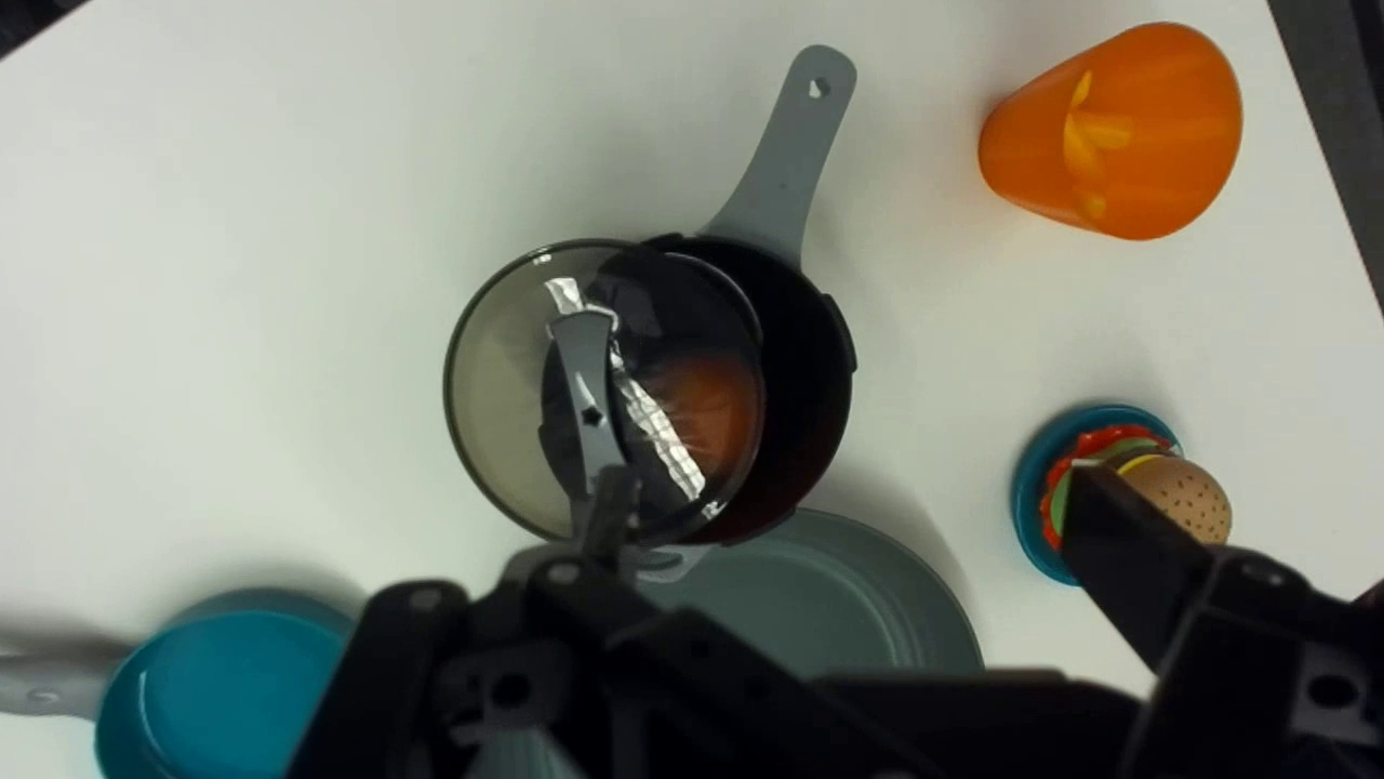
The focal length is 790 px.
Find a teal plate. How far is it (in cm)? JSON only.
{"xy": [819, 591], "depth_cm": 37.3}
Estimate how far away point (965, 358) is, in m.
0.386
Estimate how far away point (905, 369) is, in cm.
38.2
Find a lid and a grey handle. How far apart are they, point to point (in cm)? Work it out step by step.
Lid: pixel (602, 355), depth ≈ 25.8 cm
Grey handle: pixel (761, 220), depth ≈ 28.0 cm
Difference in the image plane ≈ 7.3 cm
Depth difference = 28.0 − 25.8 = 2.2 cm
Distance = √(difference in the image plane² + depth difference²) = √(7.3² + 2.2²) = 7.6 cm
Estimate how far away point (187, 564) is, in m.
0.339
